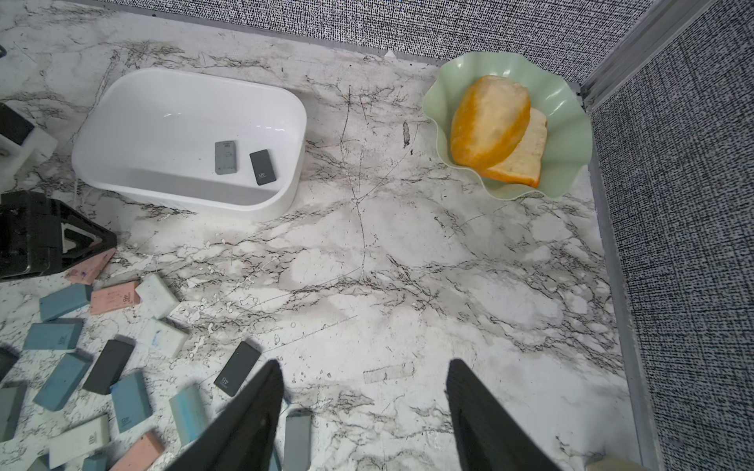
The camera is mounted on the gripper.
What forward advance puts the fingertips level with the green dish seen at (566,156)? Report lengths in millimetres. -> 299 millimetres in the pointing direction.
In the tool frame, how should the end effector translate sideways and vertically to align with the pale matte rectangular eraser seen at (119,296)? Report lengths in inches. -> The sideways and vertical offset from the gripper's axis to the pale matte rectangular eraser seen at (119,296) is 11.1 inches left and 4.3 inches down.
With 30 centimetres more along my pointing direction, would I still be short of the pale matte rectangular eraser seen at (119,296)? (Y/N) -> N
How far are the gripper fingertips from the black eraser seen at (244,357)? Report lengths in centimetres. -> The fingertips are 24.8 centimetres from the black eraser seen at (244,357).
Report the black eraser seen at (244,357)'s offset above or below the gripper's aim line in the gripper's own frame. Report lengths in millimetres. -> The up/down offset of the black eraser seen at (244,357) from the tool axis, in the gripper's own frame, is 158 millimetres down.
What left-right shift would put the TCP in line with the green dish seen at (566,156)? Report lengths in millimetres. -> About 267 millimetres right, I think.
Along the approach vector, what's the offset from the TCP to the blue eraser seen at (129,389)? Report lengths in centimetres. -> The blue eraser seen at (129,389) is 10.7 centimetres ahead.
